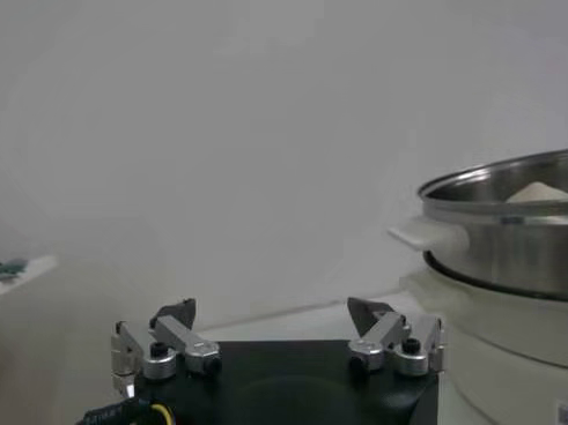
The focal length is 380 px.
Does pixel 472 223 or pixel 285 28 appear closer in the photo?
pixel 472 223

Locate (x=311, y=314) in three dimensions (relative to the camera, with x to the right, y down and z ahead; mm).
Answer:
(49, 185, 696)

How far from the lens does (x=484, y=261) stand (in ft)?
1.09

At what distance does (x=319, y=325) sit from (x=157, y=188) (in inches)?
14.79

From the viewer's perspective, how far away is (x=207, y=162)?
2.229 ft

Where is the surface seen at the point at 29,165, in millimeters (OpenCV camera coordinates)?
(-475, -88, 670)

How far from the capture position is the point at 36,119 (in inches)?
25.91

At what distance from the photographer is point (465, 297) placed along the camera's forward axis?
353 millimetres

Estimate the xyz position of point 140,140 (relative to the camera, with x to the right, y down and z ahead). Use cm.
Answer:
(-25.9, -13.0, 66.9)

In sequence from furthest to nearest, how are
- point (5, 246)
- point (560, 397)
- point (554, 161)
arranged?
point (5, 246), point (554, 161), point (560, 397)

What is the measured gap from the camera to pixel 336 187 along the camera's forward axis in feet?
2.28

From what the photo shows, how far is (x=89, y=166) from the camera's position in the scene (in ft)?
2.21

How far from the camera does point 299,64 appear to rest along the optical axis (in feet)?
2.17

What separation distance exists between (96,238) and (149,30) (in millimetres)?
388

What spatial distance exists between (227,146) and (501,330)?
0.49 metres

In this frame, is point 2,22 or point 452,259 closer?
point 452,259

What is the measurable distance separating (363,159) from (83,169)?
509 millimetres

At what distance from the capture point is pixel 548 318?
0.30 metres

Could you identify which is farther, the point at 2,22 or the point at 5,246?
the point at 5,246

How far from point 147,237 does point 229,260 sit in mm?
161

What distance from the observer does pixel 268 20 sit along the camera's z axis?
64.9cm

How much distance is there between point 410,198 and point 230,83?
1.236 feet

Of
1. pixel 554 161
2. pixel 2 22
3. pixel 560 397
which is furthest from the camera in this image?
pixel 2 22
